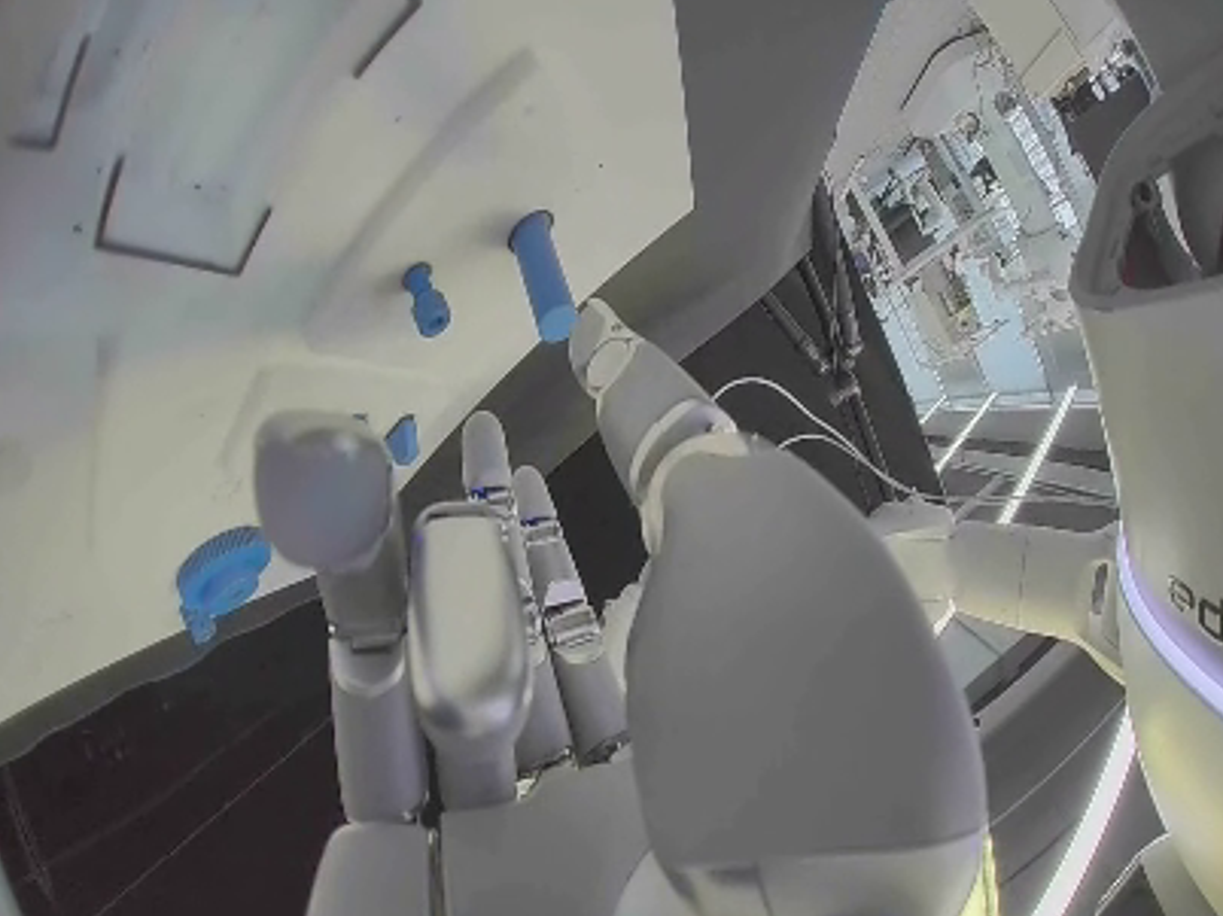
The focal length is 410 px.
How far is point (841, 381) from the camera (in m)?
0.644
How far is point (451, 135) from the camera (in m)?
0.096
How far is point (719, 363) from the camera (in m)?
0.676
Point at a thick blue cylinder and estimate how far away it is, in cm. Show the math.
Pixel: (530, 241)
Endpoints: (527, 217), (559, 343)
Span in the image = √((559 − 527)² + (343 − 217)²) = 130 px
Real span ≈ 4.7 cm
Distance from the camera = focal length × real span ÷ span in the image = 410 × 4.7 ÷ 130 = 14.8 cm
